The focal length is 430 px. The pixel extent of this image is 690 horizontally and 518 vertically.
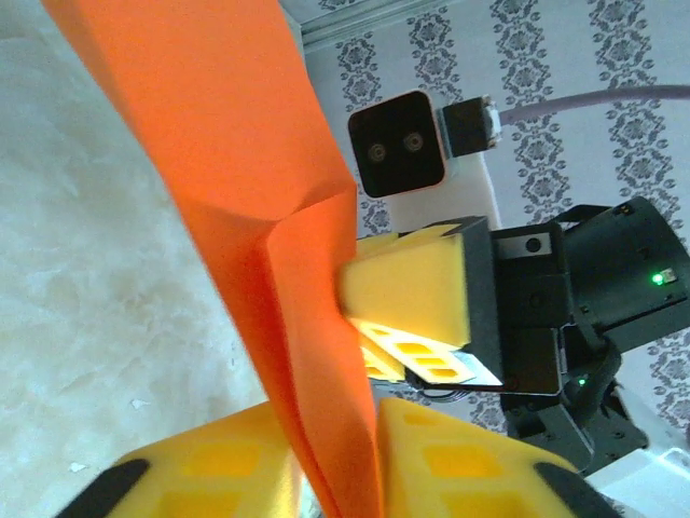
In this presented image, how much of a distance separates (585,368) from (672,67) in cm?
60.7

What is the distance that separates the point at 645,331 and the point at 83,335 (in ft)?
1.043

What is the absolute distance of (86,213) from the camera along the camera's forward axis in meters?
0.269

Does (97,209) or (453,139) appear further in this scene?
(97,209)

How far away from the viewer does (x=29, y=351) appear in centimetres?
22.3

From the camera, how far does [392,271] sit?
0.116 meters

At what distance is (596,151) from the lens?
0.636 m

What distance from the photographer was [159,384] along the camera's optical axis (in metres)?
0.304

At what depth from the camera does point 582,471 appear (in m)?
0.239

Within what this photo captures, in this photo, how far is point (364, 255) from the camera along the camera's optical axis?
4.79 inches

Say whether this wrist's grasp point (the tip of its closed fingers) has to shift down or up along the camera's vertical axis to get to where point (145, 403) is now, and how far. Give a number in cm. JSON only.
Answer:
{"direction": "down", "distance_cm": 6.2}

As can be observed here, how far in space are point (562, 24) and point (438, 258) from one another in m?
0.722

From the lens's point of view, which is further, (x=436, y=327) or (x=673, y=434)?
(x=673, y=434)

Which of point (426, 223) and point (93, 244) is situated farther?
point (93, 244)

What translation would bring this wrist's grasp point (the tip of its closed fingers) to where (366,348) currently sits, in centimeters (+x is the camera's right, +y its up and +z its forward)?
(0.8, 0.7, 4.1)

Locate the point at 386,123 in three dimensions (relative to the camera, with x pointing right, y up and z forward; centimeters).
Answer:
(2.2, 6.3, 19.1)

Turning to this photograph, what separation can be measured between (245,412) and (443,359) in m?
0.067

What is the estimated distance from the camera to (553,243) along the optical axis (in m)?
0.168

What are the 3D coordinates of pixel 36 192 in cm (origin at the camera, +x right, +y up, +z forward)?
(-17.2, 4.0, 24.0)

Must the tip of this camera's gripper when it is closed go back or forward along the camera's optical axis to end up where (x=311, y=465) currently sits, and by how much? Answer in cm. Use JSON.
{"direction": "back", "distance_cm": 1.8}

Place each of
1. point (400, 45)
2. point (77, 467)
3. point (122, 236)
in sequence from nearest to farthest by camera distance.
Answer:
point (77, 467) < point (122, 236) < point (400, 45)

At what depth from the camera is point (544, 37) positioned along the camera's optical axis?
25.92 inches

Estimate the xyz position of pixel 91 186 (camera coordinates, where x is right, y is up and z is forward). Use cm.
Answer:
(-16.2, 5.0, 27.6)

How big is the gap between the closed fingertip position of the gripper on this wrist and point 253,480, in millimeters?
37

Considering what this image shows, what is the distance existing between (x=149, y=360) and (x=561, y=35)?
2.394 ft

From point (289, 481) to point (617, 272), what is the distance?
206 mm

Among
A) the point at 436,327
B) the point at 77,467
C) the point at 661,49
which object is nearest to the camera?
the point at 436,327
